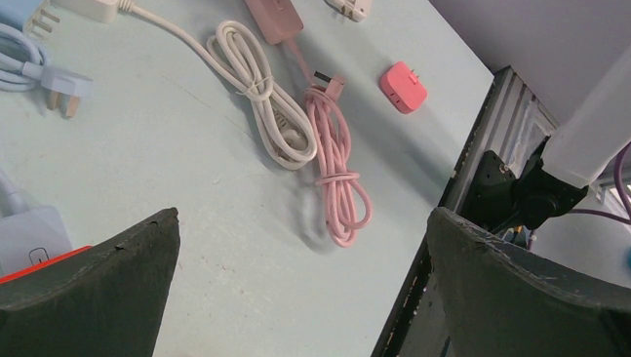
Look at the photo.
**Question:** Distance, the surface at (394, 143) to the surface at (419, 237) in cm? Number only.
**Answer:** 12.6

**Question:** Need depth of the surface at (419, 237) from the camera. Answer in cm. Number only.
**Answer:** 53.9

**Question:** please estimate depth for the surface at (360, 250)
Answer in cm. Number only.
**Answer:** 48.6

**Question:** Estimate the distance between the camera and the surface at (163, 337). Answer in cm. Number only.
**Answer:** 35.3

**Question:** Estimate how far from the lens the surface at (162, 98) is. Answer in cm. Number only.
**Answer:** 40.6

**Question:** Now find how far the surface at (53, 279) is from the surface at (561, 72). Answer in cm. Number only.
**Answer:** 83.2

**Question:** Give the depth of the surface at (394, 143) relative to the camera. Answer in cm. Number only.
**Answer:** 55.9

